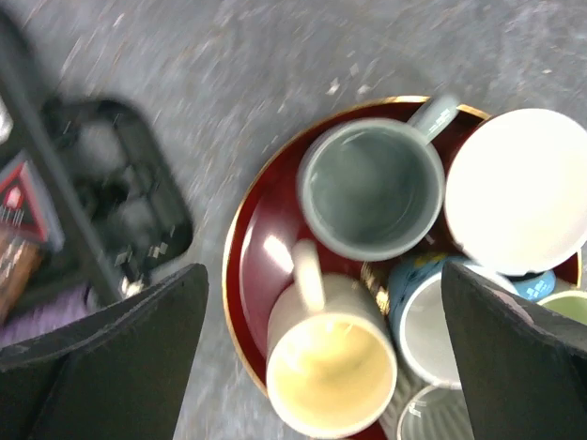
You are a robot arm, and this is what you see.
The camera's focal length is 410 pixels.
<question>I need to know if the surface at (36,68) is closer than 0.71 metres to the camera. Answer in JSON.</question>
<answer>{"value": true}</answer>
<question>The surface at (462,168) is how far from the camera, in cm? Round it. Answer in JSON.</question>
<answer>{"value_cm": 26}</answer>
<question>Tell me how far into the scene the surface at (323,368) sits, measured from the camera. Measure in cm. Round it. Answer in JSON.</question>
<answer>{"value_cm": 33}</answer>
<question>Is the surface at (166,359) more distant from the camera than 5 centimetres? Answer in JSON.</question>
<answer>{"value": true}</answer>
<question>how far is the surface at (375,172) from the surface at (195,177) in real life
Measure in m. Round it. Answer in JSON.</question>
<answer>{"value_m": 0.15}</answer>
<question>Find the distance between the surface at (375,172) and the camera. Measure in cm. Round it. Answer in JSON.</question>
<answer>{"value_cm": 31}</answer>
